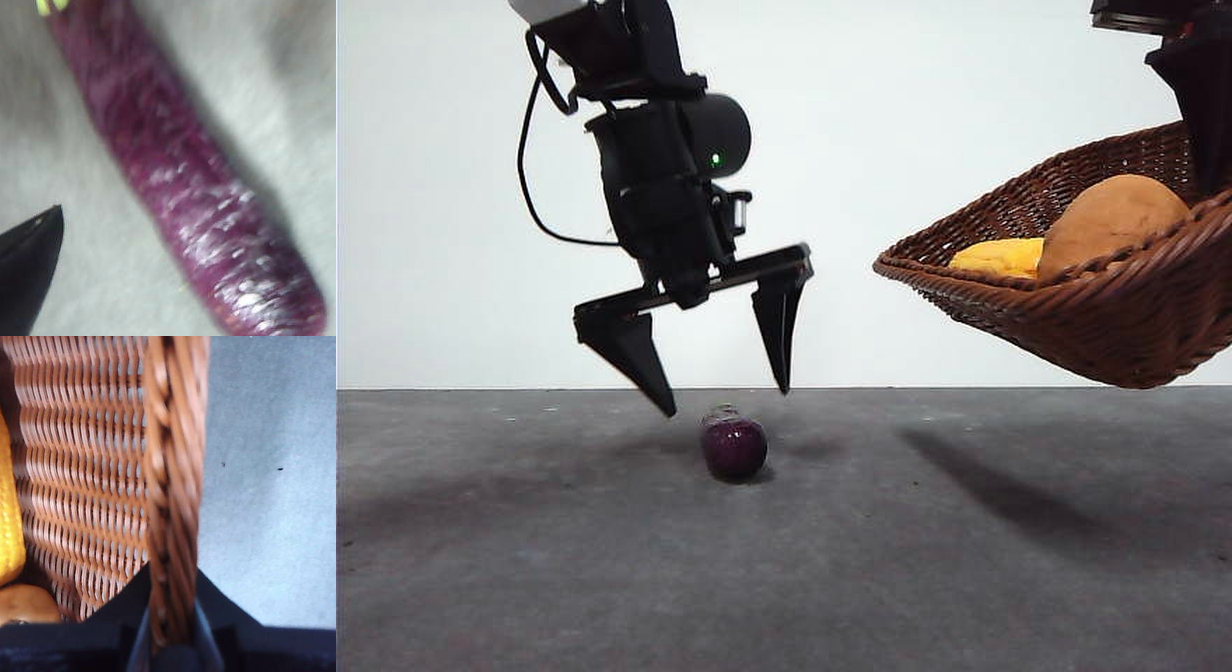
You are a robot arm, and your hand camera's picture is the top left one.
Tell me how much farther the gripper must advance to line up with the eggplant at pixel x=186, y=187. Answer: 1.8 centimeters
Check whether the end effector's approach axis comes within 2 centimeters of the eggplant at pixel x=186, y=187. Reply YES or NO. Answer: YES
